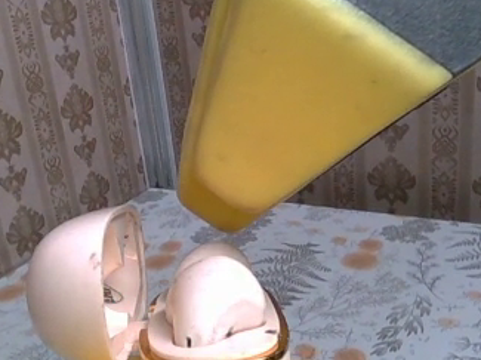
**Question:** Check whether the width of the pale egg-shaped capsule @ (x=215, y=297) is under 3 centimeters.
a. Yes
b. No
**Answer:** a.

